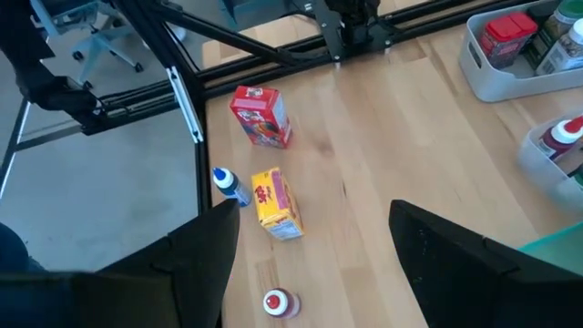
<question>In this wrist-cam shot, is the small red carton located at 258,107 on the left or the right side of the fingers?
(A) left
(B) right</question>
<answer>A</answer>
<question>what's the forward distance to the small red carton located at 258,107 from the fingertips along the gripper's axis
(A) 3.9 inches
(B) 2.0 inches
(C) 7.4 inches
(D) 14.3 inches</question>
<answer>D</answer>
